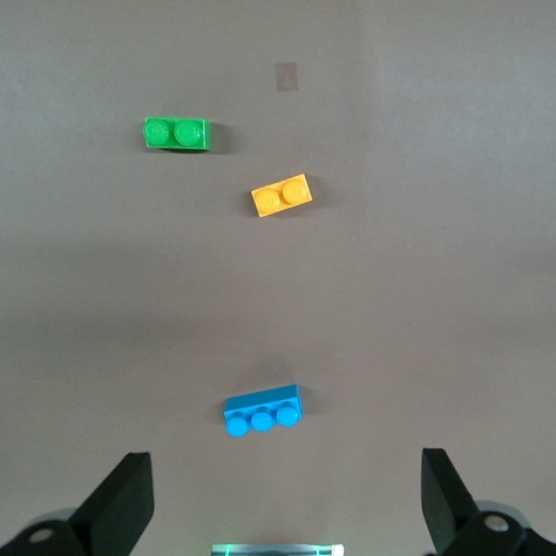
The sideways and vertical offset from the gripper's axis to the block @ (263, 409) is 5.8cm to the left and 12.5cm down.
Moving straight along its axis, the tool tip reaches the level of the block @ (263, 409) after 38.8cm.
